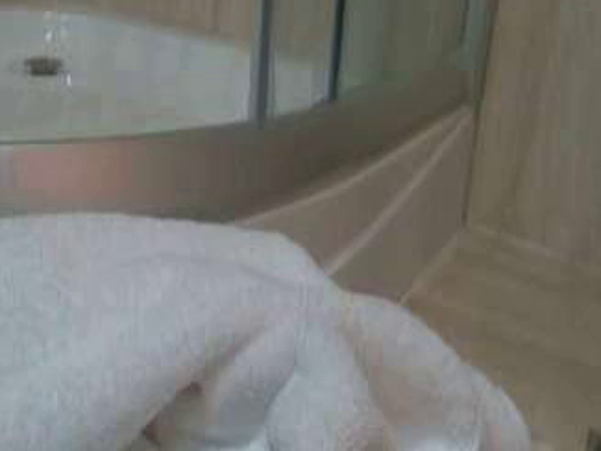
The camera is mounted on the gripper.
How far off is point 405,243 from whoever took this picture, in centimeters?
About 70.6 cm.

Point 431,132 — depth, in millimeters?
The camera is 722 mm from point 431,132.

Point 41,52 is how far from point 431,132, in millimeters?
Roughly 718 mm.

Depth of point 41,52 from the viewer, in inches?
Point 41,52 sits about 41.8 in away.

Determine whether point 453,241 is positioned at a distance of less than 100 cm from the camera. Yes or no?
yes

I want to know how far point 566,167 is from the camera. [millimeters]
Estimated at 830 mm.

